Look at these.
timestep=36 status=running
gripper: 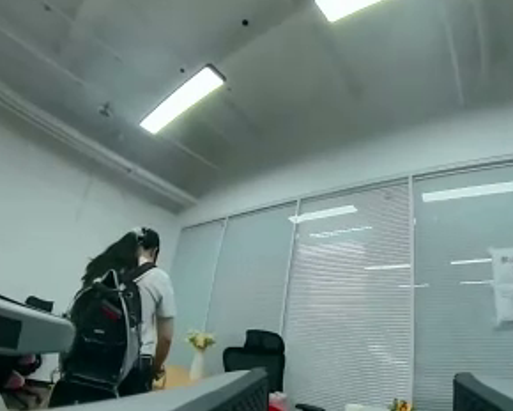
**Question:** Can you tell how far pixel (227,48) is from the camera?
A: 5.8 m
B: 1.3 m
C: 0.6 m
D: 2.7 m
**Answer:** D

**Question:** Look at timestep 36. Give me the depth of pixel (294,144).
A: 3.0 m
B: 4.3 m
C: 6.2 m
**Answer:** A

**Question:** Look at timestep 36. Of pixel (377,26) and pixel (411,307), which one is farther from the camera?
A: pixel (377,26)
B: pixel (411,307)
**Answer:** A

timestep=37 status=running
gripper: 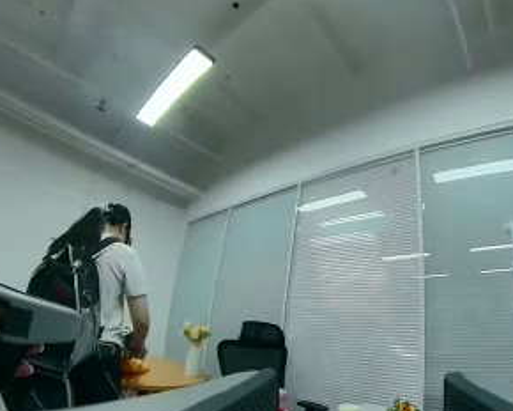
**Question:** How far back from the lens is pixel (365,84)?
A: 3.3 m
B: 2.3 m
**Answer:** B

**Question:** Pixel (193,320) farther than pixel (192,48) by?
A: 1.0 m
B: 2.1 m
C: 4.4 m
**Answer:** A

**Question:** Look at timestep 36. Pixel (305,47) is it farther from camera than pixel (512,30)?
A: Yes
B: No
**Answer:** A

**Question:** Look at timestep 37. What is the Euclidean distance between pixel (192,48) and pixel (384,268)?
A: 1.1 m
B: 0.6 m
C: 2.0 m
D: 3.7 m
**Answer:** C

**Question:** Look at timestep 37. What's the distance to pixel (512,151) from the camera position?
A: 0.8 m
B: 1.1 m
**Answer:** B

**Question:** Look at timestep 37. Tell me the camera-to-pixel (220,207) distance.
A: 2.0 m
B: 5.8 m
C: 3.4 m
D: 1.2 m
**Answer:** C

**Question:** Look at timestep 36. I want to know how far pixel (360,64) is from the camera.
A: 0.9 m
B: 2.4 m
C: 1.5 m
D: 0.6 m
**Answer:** B

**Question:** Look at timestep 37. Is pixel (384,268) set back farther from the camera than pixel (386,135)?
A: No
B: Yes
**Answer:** A

